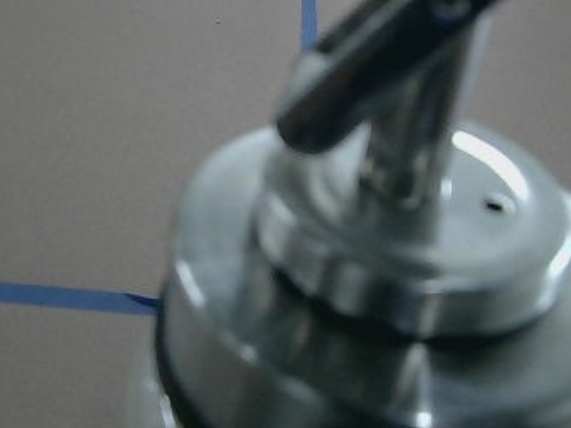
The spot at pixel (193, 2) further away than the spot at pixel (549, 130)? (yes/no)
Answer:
Yes.
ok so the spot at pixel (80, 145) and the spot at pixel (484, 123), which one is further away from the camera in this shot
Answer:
The spot at pixel (484, 123).
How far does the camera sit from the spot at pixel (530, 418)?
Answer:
About 13.2 cm.
